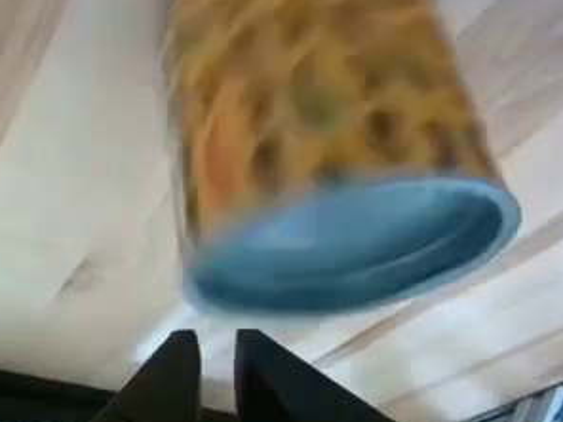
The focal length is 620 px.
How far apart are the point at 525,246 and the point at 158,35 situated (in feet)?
0.546

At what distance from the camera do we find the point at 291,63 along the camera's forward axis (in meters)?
0.118

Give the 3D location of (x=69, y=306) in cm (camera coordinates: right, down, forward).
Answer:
(-8.6, 3.9, 23.9)

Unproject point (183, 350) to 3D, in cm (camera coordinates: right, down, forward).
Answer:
(-1.5, 2.2, 9.4)

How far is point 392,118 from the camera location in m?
0.111

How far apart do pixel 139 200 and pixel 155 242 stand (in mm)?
24

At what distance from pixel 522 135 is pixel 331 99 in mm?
109

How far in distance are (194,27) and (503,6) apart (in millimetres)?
77

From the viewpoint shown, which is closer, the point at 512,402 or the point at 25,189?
the point at 25,189

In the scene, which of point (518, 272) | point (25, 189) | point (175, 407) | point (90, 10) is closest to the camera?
point (175, 407)

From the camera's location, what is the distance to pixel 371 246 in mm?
146

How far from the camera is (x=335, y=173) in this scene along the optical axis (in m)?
0.105

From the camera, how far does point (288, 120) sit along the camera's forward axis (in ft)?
0.369

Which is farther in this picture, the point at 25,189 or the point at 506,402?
the point at 506,402

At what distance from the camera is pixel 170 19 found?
0.144 m

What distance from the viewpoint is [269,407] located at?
0.080m

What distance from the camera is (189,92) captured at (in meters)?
0.128

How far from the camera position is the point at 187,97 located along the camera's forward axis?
0.420ft

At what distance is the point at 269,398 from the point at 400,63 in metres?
0.068

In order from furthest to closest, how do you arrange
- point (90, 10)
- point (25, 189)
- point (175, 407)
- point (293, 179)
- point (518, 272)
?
1. point (518, 272)
2. point (25, 189)
3. point (90, 10)
4. point (293, 179)
5. point (175, 407)

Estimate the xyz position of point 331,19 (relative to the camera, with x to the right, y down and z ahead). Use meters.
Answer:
(0.009, -0.036, 0.122)

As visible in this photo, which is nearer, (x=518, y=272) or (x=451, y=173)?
(x=451, y=173)

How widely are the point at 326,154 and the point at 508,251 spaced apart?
0.167 meters
